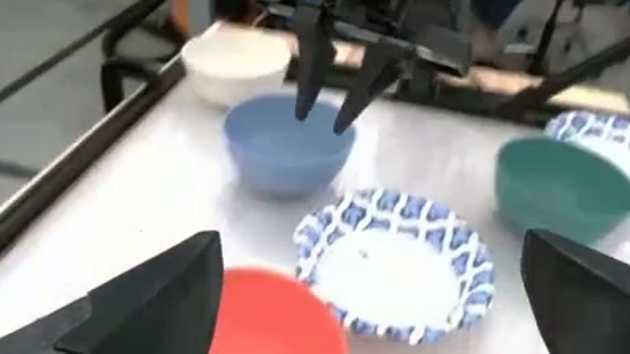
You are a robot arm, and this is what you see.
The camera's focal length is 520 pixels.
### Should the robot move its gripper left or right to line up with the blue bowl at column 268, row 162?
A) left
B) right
A

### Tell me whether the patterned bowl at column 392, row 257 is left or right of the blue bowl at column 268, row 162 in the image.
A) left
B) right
B

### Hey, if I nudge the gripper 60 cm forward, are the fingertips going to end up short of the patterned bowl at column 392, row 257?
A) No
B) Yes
A

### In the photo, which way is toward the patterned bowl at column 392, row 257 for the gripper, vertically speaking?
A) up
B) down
B

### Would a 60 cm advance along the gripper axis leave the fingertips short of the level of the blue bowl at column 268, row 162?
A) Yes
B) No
B

